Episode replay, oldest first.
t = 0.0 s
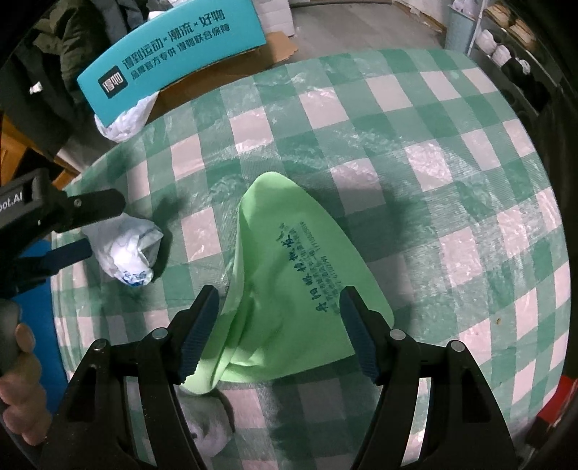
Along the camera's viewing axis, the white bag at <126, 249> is 5.2 inches out.
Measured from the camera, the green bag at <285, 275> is 5.5 inches away.
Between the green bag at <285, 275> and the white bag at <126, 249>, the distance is 4.5 inches.
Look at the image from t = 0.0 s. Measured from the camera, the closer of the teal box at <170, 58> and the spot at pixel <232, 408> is the spot at pixel <232, 408>.
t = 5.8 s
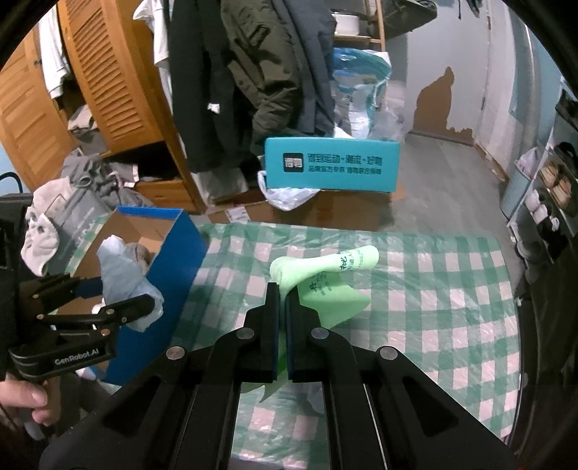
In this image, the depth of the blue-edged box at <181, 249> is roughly 13.8 inches.
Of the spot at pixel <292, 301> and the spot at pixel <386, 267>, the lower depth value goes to the spot at pixel <292, 301>.
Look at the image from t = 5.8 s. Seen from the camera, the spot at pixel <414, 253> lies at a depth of 13.7 inches.
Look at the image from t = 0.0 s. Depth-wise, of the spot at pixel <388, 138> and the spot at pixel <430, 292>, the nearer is the spot at pixel <430, 292>.
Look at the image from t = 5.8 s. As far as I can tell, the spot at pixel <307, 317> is 3.7 inches from the camera.
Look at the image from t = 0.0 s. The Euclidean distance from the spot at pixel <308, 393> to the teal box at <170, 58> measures 18.3 inches.
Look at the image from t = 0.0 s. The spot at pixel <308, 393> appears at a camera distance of 4.8 inches.
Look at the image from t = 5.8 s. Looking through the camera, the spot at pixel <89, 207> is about 22.7 inches away.
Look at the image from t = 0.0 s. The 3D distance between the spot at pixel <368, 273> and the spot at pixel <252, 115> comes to 5.8 inches.
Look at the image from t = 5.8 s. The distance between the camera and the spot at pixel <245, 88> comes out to 20.8 inches.
